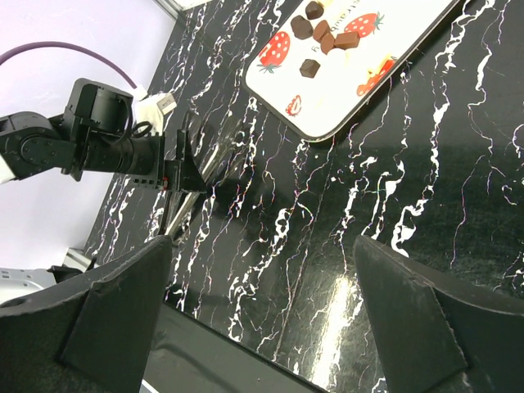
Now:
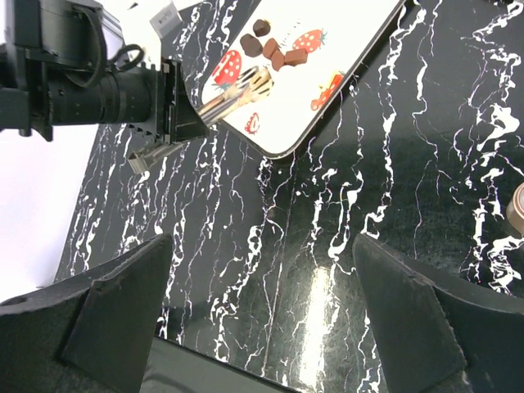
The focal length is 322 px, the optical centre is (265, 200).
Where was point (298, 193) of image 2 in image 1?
[333, 179]
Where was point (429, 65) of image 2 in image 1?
[494, 54]
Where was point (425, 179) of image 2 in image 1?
[474, 175]
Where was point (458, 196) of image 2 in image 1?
[511, 195]
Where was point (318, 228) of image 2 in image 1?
[349, 217]
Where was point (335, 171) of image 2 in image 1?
[375, 159]
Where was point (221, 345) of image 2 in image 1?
[235, 325]
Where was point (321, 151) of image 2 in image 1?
[362, 138]
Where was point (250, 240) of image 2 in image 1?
[277, 222]
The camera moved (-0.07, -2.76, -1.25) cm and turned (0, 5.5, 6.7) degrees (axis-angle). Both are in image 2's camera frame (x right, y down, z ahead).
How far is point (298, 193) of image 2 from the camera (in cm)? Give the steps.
Same point in image 1: (333, 179)
Lens distortion: small
With the camera's turn undone = (333, 179) rotated by (0, -5.5, -6.7) degrees = (298, 173)
Disparity in y = 173 - 193 = -20 px
Pixels from centre = 173 - 200 = -27 px
Depth = (focal length * move down - pixels from centre * move ahead) / disparity = (322 * (-2.76) - (-27) * (-1.25)) / (-20) = (-888.72 - 33.75) / (-20) = -922.47 / (-20) = 46.1 cm
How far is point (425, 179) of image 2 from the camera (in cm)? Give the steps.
Same point in image 1: (474, 175)
Lens distortion: small
With the camera's turn undone = (474, 175) rotated by (0, -5.5, -6.7) degrees = (429, 155)
Disparity in y = 155 - 179 = -24 px
Pixels from centre = 155 - 200 = -45 px
Depth = (focal length * move down - pixels from centre * move ahead) / disparity = (322 * (-2.76) - (-45) * (-1.25)) / (-24) = (-888.72 - 56.25) / (-24) = -944.97 / (-24) = 39.4 cm
